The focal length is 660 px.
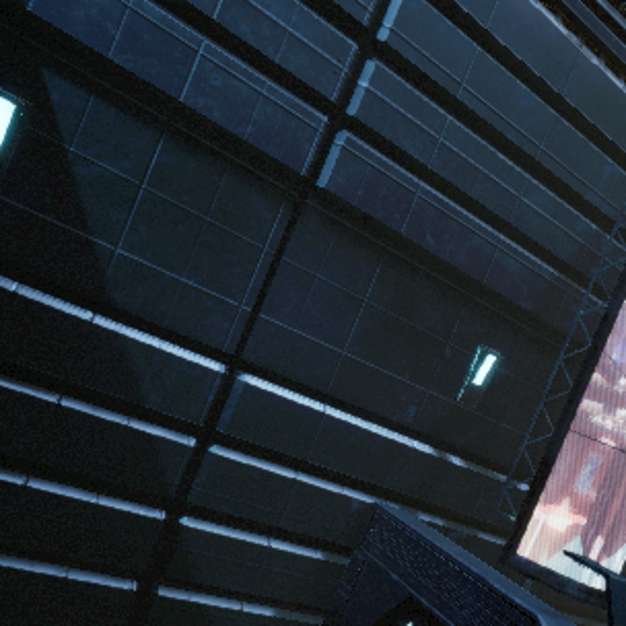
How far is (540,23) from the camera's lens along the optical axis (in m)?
9.32

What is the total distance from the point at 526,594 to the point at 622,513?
19.4ft

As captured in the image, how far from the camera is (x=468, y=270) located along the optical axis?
9.18m

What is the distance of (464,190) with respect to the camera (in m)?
9.06

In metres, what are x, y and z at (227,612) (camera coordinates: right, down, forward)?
(-1.11, 3.90, 8.16)

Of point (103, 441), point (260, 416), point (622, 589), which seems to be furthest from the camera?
point (260, 416)

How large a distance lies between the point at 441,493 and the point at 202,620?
3.77 meters

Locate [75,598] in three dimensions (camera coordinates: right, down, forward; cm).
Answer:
(-273, 332, 745)

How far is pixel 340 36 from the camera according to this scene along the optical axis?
8.25 m

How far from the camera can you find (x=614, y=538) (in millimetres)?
10860

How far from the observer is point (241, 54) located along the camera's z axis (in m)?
7.97

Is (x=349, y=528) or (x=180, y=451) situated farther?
(x=349, y=528)

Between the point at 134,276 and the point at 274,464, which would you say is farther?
the point at 274,464

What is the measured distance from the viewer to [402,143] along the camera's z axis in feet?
28.4

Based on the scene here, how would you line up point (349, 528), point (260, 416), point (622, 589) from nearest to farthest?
point (622, 589), point (260, 416), point (349, 528)

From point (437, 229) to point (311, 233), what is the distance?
5.66 ft

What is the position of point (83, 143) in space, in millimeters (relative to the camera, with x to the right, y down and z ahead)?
(-2321, -1663, 7477)

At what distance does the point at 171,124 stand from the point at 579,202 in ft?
19.4

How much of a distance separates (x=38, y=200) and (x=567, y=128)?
6982 mm

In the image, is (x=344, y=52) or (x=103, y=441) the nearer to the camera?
(x=103, y=441)

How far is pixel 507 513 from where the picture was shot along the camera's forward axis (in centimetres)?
984

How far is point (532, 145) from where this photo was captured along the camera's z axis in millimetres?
9428

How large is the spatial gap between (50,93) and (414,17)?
4280 mm
